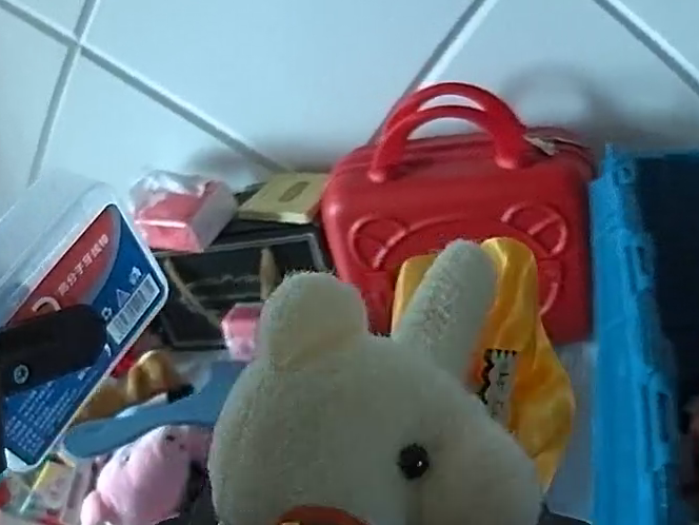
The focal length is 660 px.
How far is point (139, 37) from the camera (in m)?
0.766
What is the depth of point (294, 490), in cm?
8.9
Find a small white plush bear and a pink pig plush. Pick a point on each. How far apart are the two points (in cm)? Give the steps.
Small white plush bear: at (365, 485), depth ≈ 8.9 cm
Pink pig plush: at (137, 485), depth ≈ 51.3 cm
Offset across the image ≈ 24.1 cm
Depth offset = 51.3 − 8.9 = 42.4 cm
Straight-line distance = √(offset across the image² + depth offset²) = √(24.1² + 42.4²) = 48.8 cm
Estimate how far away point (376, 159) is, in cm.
67.6
